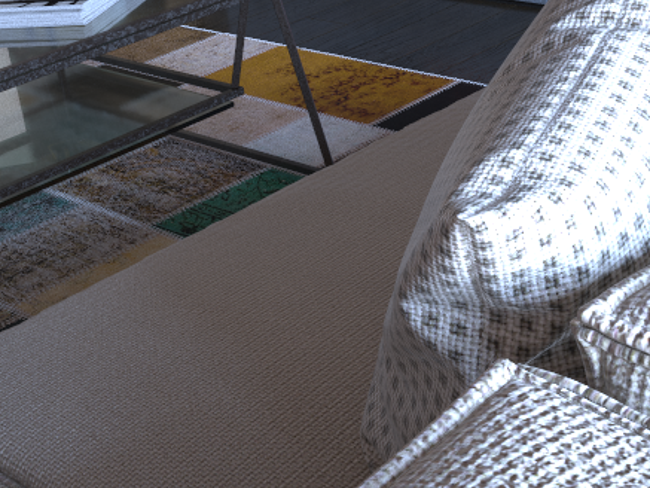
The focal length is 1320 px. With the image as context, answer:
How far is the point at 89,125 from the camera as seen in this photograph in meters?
2.24

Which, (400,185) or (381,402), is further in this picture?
(400,185)

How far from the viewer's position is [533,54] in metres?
0.80

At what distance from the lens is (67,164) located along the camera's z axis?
203 centimetres

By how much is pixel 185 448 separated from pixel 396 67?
1.96 metres

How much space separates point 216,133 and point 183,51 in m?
0.59

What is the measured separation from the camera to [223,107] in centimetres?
224

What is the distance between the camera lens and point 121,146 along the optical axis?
82.5 inches

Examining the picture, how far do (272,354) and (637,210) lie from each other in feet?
1.58

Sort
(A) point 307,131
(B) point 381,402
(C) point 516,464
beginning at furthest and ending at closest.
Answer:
(A) point 307,131
(B) point 381,402
(C) point 516,464

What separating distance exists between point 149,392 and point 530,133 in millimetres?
513

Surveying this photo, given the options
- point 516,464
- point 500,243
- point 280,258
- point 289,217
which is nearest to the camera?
point 516,464

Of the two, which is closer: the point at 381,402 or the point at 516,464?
the point at 516,464

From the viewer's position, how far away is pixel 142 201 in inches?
94.3

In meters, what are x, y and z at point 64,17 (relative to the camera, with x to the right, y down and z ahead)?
(-0.40, -0.35, 2.03)

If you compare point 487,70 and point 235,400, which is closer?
point 235,400

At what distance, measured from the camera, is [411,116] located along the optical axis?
2.60 meters

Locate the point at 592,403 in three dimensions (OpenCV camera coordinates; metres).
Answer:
(0.11, 0.07, 0.54)

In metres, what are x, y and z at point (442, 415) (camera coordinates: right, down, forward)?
(0.05, 0.07, 0.55)

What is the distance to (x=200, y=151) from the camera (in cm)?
258

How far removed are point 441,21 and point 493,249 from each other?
2620 mm

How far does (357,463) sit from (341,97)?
1.85 m

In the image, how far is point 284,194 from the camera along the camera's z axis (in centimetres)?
144
